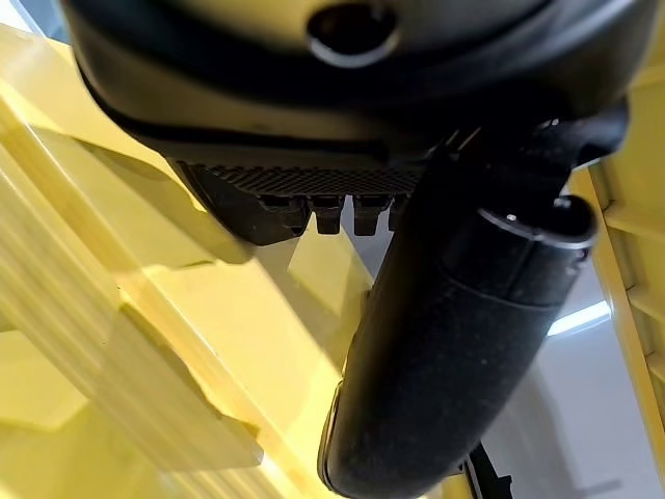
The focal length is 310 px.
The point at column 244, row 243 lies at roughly twenty-one centimetres from the camera.
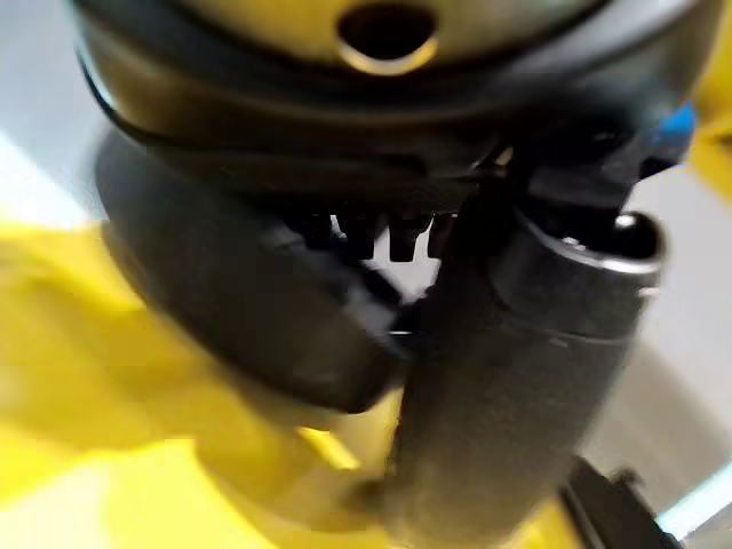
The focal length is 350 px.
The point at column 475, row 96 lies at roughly four centimetres from the camera.
